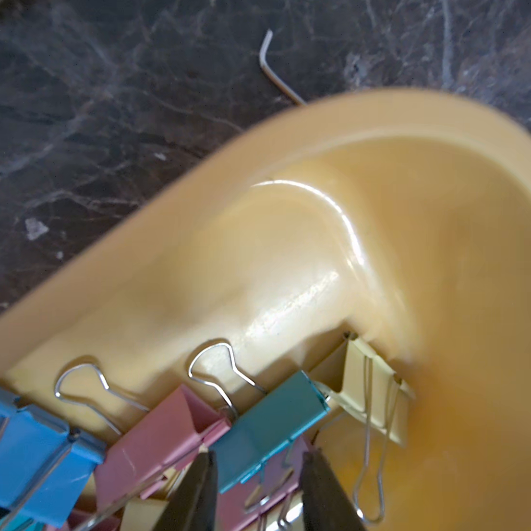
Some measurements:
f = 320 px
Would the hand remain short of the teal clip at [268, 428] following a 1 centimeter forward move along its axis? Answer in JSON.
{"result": true}
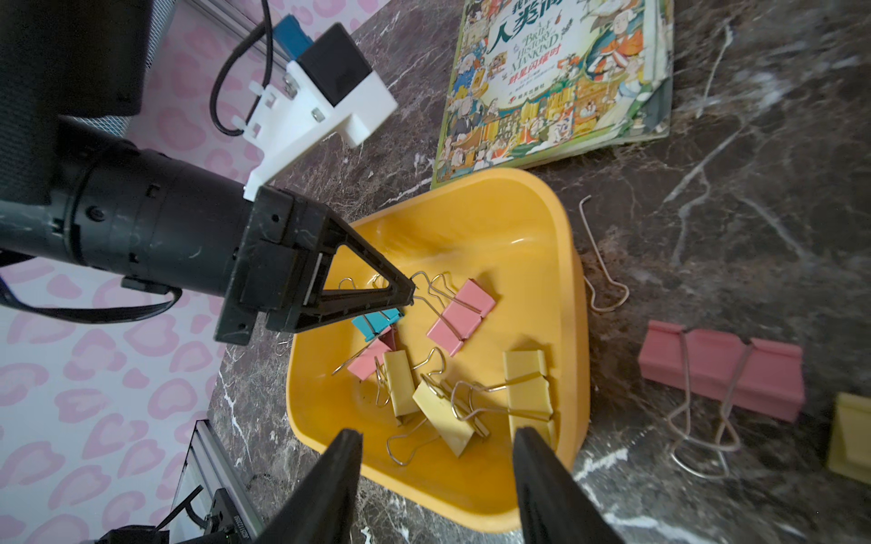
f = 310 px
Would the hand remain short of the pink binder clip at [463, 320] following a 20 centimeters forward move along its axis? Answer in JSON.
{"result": false}
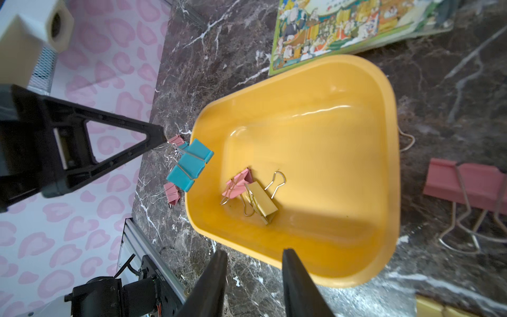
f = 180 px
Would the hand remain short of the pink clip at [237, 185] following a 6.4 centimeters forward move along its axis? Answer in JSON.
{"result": true}
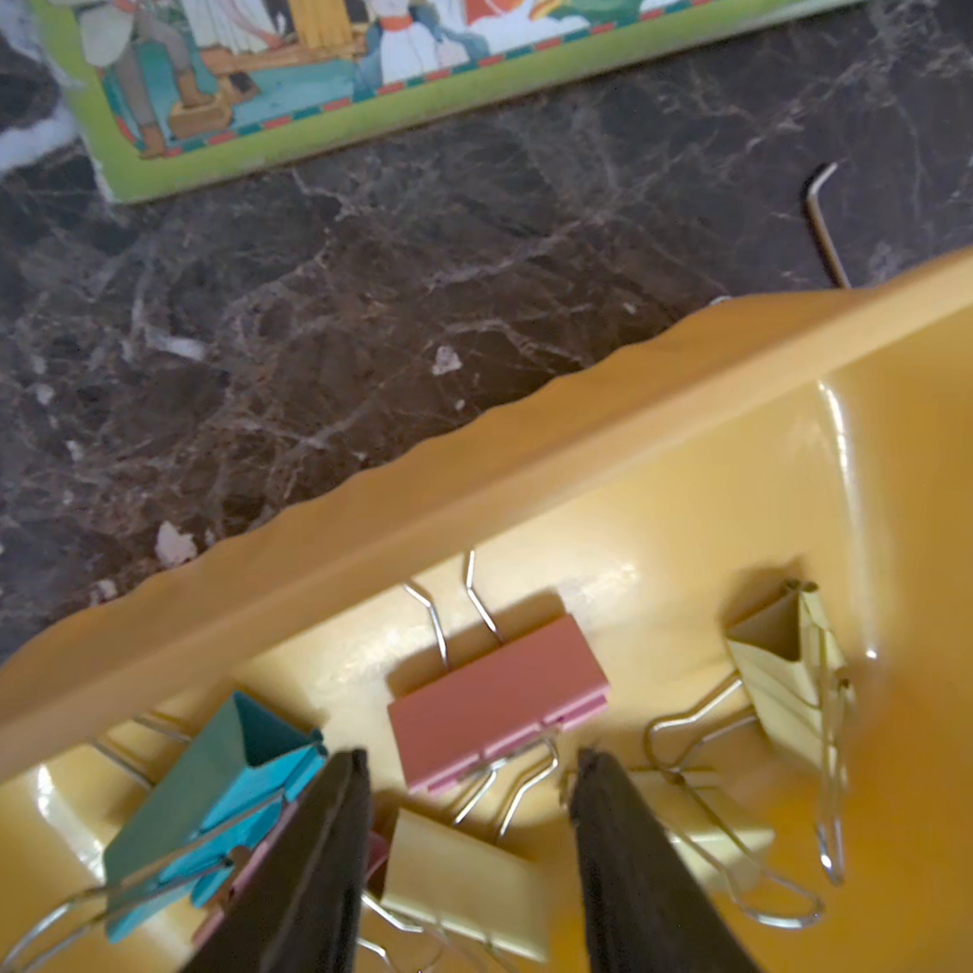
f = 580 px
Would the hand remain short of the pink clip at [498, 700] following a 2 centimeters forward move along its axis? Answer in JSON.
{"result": true}
